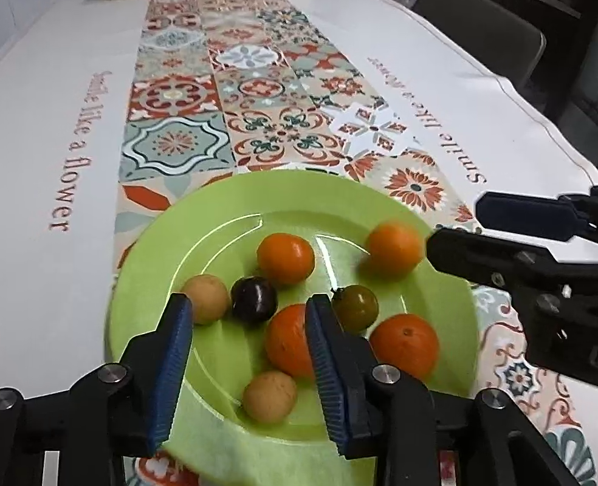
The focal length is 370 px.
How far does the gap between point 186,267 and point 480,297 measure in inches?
8.12

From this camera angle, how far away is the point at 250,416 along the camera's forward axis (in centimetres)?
17.0

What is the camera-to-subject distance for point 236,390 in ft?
0.608

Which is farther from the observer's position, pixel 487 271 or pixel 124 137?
pixel 124 137

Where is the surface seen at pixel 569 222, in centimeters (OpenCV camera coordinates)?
(12.4, -0.6, 13.7)

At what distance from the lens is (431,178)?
329 mm

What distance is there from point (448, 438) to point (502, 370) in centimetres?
18.1

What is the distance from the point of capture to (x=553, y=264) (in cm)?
9.9

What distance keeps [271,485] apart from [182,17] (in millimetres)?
672

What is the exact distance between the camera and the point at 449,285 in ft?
0.758

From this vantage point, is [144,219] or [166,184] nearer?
[144,219]

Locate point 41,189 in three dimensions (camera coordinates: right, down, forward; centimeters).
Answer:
(-21.7, -4.2, 26.0)

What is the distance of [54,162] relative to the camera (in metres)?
0.281

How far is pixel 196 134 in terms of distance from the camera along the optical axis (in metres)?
0.326

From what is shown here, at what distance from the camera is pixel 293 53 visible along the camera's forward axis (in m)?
0.467

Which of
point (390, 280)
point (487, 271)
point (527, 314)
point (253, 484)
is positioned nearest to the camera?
point (527, 314)

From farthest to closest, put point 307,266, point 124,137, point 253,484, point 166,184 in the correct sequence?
point 124,137 → point 166,184 → point 307,266 → point 253,484

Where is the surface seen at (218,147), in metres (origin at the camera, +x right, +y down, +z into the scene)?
(-0.070, -0.084, 0.316)

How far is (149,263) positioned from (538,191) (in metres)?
0.384

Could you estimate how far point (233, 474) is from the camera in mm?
146

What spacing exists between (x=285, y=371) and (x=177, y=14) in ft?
2.103

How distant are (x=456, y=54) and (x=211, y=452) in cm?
69.5

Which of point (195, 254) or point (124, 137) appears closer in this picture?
point (195, 254)
